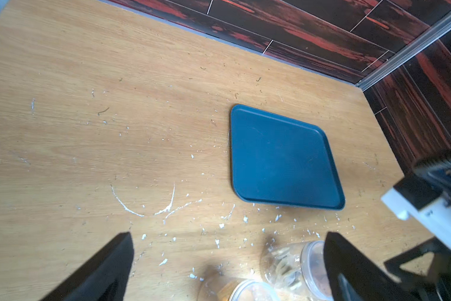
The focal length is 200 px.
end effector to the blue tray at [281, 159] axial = 33.4 centimetres
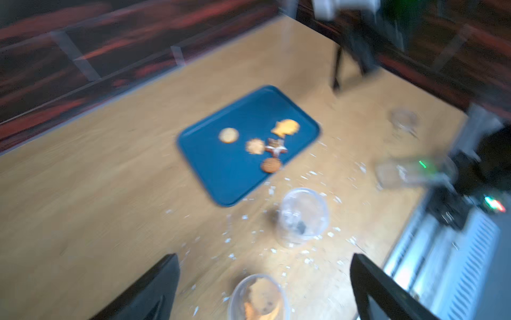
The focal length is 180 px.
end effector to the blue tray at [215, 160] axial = 29.5 centimetres
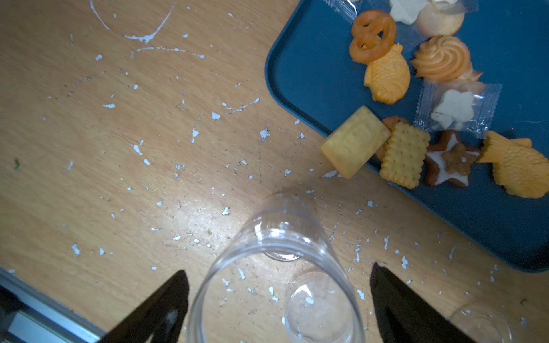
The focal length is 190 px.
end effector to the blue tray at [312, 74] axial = 13.6 centimetres
